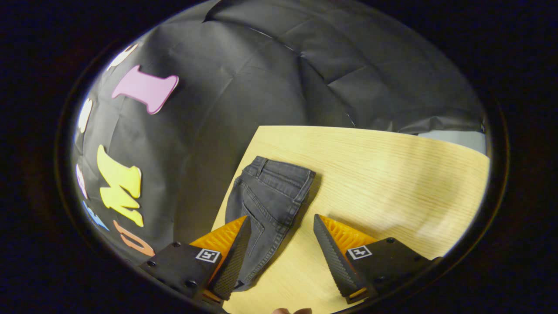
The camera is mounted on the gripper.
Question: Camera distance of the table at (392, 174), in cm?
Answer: 11.4 cm or so.

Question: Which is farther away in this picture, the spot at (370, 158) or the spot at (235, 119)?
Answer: Probably the spot at (235, 119).

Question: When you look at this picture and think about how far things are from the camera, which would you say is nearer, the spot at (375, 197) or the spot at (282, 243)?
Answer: The closer one is the spot at (375, 197).

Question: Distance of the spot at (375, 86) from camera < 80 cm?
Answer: yes

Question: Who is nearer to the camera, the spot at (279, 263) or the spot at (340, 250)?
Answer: The spot at (340, 250) is nearer.

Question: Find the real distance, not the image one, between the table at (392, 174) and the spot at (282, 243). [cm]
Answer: About 19.4 cm apart.

